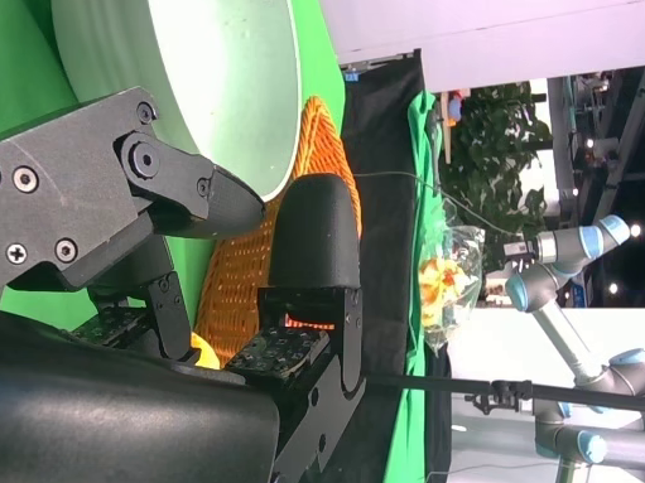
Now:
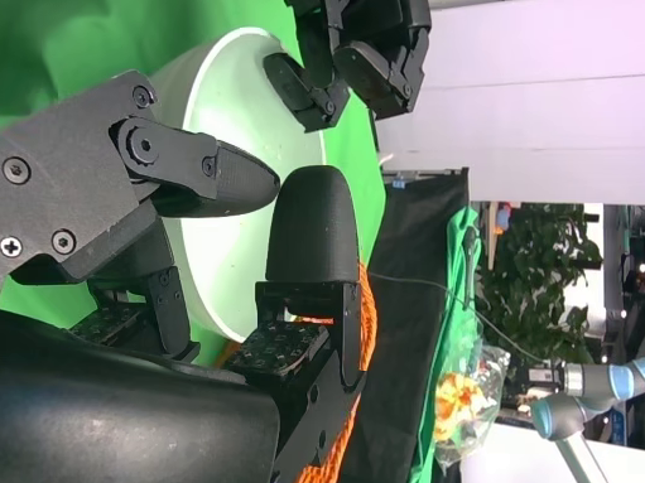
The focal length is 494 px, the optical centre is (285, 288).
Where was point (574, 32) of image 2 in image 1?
out of view
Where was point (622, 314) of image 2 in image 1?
[574, 192]
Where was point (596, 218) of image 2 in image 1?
[543, 98]
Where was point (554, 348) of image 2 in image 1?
[516, 233]
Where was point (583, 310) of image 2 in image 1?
[540, 191]
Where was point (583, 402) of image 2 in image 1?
[557, 268]
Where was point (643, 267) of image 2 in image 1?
[590, 143]
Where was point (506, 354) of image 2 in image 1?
[481, 232]
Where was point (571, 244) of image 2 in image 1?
[521, 127]
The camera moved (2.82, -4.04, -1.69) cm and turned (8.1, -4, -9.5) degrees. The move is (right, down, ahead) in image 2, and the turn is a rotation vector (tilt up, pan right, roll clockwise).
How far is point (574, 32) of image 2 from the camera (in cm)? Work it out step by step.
Same point in image 1: out of view, so can't triangulate
Estimated depth: about 202.9 cm
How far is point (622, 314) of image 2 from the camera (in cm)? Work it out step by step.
Same point in image 1: (574, 192)
Lens distortion: small
Without the rotation = (574, 192) rotated by (-8.1, 4, 9.5) degrees = (625, 313)
Disparity in x = 625 - 622 = 3 px, too small to triangulate
Estimated depth: about 501.9 cm
